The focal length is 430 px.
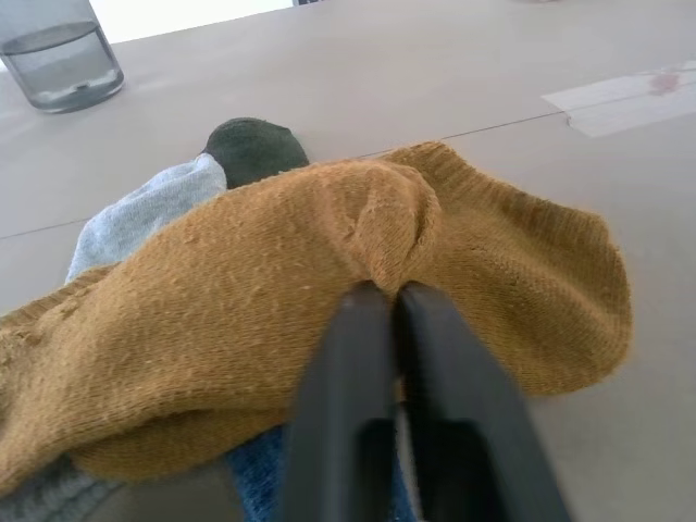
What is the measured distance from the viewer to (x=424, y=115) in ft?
0.870

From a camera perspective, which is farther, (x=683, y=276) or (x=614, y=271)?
(x=683, y=276)

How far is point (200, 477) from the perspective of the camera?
0.375 ft

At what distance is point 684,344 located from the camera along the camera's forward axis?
5.02 inches

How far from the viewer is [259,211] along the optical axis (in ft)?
0.380

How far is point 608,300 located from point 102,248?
190mm

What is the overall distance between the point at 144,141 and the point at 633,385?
0.312 meters

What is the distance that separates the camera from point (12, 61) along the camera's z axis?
0.343 m

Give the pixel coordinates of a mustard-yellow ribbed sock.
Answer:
(270, 288)

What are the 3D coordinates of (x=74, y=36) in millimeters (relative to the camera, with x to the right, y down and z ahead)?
(-220, -183, 338)

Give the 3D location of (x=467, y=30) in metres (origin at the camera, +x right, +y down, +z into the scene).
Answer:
(0.105, -0.206, 0.375)

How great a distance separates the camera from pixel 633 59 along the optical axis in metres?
0.285

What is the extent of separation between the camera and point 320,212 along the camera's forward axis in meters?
0.110

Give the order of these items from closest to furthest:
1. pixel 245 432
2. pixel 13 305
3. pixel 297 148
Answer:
pixel 245 432
pixel 13 305
pixel 297 148

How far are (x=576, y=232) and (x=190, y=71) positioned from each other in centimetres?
39.6

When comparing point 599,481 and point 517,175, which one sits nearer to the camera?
point 599,481

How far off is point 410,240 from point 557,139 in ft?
0.541

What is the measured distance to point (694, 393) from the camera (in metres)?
0.117
